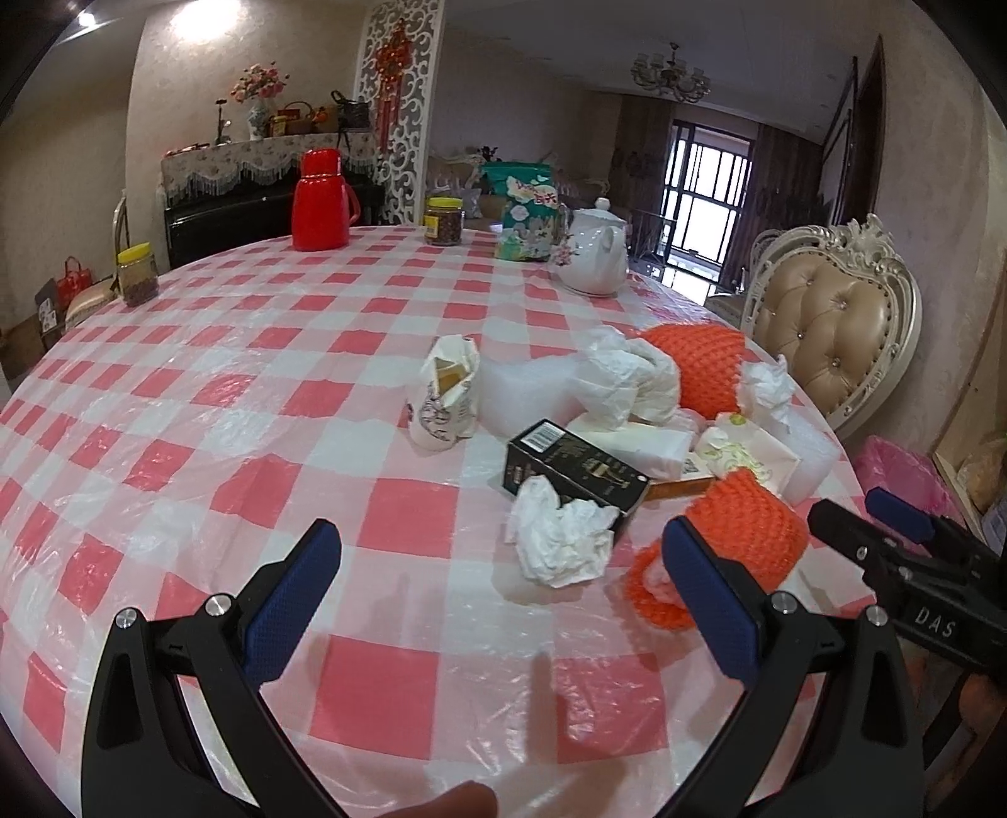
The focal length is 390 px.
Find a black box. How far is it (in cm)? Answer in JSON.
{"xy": [578, 470], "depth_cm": 22.3}
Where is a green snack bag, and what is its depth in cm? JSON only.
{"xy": [533, 202], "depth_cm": 69.2}
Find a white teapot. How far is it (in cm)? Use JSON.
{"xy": [589, 260], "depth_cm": 57.6}
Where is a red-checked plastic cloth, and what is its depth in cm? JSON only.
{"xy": [180, 438], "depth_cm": 24.5}
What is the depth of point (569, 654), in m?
0.166
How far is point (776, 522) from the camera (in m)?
0.168
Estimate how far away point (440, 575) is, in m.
0.198
